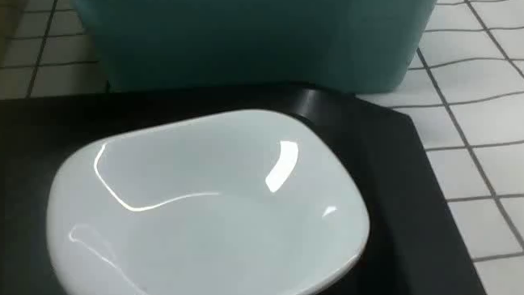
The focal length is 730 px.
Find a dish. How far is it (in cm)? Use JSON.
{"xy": [204, 220], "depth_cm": 33.2}
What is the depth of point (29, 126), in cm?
41.4
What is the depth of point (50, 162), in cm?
38.6
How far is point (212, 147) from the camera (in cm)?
34.9
